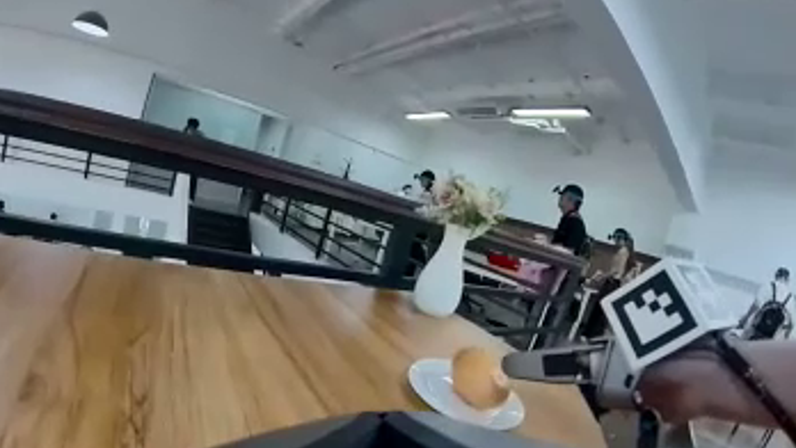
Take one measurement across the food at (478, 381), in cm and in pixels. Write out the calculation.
Actual size ≈ 7.9 cm
Edges: (462, 348), (492, 408)
Size in pixels = sqrt((492 - 462)^2 + (408 - 348)^2) = 67 px
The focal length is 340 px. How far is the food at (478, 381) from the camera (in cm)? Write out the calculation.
Depth = focal length * actual size / size in pixels = 340 * 7.9 / 67 = 40.1 cm
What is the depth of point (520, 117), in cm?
425.6
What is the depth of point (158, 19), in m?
4.198
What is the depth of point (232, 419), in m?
0.260
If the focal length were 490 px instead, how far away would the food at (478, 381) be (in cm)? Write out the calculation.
Depth = focal length * actual size / size in pixels = 490 * 7.9 / 67 = 57.8 cm
